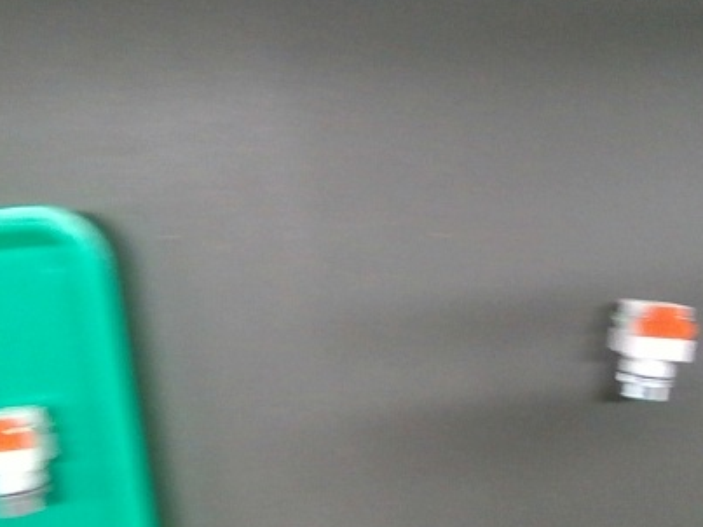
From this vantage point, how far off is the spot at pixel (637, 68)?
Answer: 0.420 metres
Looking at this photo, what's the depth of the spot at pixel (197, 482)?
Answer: 0.439 metres
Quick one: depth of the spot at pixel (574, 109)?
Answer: 0.422 metres
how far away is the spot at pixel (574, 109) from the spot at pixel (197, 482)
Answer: 0.339 metres
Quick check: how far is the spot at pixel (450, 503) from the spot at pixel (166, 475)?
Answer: 0.191 metres
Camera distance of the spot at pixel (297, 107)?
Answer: 0.420 metres
